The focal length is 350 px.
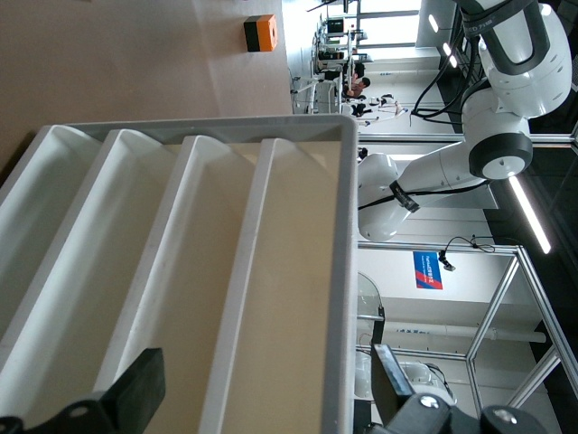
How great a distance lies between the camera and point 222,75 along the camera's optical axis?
0.736 metres

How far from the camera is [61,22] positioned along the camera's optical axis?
33.9 cm

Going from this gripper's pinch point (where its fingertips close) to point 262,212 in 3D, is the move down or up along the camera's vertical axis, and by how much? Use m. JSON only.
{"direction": "up", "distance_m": 0.069}

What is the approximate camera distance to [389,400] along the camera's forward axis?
0.121 m

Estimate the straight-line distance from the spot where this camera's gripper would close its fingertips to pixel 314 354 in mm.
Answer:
50

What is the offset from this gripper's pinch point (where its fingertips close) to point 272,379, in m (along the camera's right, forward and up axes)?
(-0.002, 0.054, -0.037)

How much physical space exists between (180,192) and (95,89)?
0.707 ft

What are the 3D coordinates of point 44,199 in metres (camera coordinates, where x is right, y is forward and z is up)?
(-0.214, 0.300, 0.019)

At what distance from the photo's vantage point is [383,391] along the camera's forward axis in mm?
129

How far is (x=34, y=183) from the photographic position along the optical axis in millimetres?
293

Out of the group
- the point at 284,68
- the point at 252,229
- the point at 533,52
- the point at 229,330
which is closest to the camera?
the point at 229,330

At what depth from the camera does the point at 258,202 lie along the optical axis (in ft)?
0.824

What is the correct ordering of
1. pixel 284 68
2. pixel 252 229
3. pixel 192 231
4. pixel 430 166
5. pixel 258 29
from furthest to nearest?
pixel 284 68 → pixel 258 29 → pixel 430 166 → pixel 192 231 → pixel 252 229

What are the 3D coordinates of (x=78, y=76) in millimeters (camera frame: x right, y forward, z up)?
(-222, 360, 150)

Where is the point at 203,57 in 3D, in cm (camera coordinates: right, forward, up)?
(-16.3, 64.5, 30.3)

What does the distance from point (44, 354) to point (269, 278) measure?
0.162 metres

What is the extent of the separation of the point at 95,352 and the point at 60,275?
6.2 cm

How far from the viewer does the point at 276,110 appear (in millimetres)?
1233

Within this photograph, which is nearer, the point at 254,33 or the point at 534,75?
the point at 534,75

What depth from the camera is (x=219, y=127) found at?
0.294 metres

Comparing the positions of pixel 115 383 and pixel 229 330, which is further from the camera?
pixel 229 330

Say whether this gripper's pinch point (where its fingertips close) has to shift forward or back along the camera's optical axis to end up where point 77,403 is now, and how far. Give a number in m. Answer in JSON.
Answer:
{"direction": "back", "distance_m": 0.059}

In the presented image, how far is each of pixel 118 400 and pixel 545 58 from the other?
0.571m

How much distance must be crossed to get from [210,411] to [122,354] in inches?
2.56

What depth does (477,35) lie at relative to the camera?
1.437ft

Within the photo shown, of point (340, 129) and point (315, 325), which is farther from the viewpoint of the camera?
point (340, 129)

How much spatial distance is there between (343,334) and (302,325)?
0.178 feet
